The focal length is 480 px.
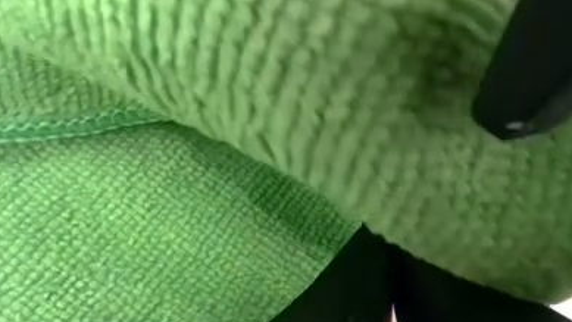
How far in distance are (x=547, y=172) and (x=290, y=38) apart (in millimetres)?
43

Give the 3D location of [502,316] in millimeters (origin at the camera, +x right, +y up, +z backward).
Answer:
(27, -20, -58)

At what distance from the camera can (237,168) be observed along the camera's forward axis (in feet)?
0.417

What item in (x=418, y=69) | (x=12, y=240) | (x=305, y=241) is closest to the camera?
(x=418, y=69)

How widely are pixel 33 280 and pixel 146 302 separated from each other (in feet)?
0.075

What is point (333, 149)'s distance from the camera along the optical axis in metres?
0.075

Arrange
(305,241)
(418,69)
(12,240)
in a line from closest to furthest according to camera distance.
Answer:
(418,69), (12,240), (305,241)

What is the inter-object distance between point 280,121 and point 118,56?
1.26 inches

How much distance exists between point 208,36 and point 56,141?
54mm

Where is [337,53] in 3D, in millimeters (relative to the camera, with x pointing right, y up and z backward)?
(8, 16, -69)

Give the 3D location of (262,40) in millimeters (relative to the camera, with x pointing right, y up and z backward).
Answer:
(-3, 18, -73)

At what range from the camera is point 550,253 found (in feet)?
0.222

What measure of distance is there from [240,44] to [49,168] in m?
0.059

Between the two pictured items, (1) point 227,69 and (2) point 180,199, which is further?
(2) point 180,199

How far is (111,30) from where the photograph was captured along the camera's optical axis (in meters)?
0.084

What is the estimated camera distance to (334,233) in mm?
128

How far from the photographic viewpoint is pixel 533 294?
0.221 feet

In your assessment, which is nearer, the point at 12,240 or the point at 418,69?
the point at 418,69

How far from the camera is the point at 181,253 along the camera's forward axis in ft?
0.388

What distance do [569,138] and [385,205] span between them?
2.9 centimetres

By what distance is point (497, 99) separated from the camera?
5.7 centimetres

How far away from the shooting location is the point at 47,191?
0.355 feet
